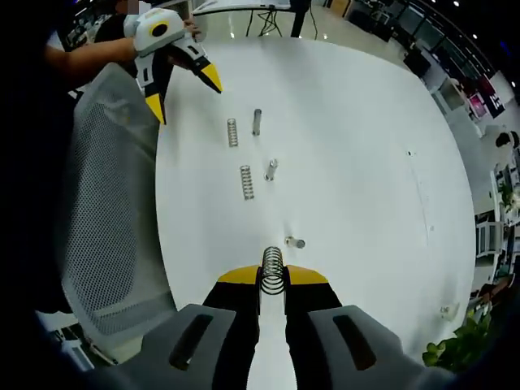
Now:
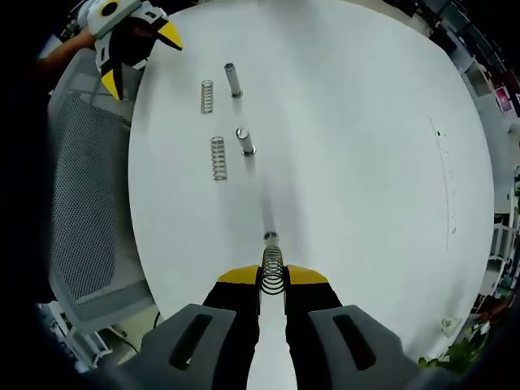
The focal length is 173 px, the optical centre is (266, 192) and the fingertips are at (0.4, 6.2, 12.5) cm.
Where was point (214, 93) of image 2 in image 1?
[237, 129]
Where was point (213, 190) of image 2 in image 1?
[242, 208]
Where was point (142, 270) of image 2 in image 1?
[167, 282]
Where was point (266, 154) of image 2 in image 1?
[282, 180]
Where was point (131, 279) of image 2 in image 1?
[155, 290]
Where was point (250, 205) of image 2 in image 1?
[272, 219]
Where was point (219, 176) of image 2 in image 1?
[248, 195]
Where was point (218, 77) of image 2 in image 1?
[239, 116]
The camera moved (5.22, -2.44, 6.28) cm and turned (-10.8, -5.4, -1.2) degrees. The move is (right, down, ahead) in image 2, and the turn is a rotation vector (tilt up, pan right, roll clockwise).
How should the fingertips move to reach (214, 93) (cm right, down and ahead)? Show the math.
Match in image 1: (237, 129)
Lens distortion: too large to triangulate
Estimated depth: about 20.8 cm
Right of the camera: about -7.5 cm
Down from the camera: about -14.1 cm
Offset = (right, down, depth) - fingertips = (-7.5, -14.1, 20.8) - (0.4, 6.2, 12.5) = (-7.9, -20.3, 8.3) cm
Is that point where the fingertips would close? no
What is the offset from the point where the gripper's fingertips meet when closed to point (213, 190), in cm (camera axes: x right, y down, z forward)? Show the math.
Match in image 1: (242, 208)
Lens distortion: small
Without the rotation = (242, 208) rotated by (10.8, 5.4, 1.2) degrees = (259, 175)
Parallax in x = 259 - 213 = 46 px
Pixels from centre = 259 - 266 = -7 px
Depth = (focal length * move right - pixels from centre * move ahead) / parallax = (173 * 5.22 - (-7) * 6.28) / 46 = (903.06 - (-43.96)) / 46 = 947.02 / 46 = 20.6 cm
Right of the camera: about -6.6 cm
Down from the camera: about -0.2 cm
Offset = (right, down, depth) - fingertips = (-6.6, -0.2, 20.6) - (0.4, 6.2, 12.5) = (-7.0, -6.4, 8.1) cm
Is that point where the fingertips would close? no
